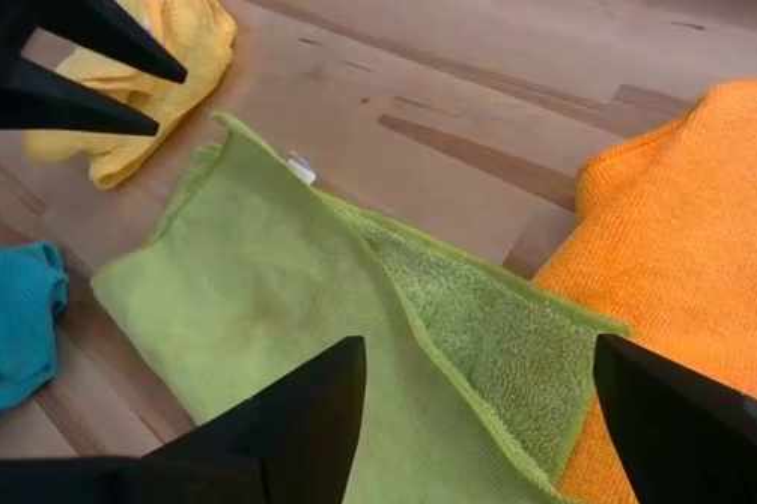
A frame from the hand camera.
After a 8.1cm push forward along its pointing axis, is the end effector still shy of the lime green towel located at 274,271? True or false? Answer: True.
Is the teal cloth located at 6,280 positioned less than 70cm from the arm's fingertips? True or false? Answer: True.
How much reach is still needed along the approach axis to get level with the orange towel located at 736,248, in cm? Roughly is fine. Tell me briefly. Answer: Roughly 9cm ahead of the tips.
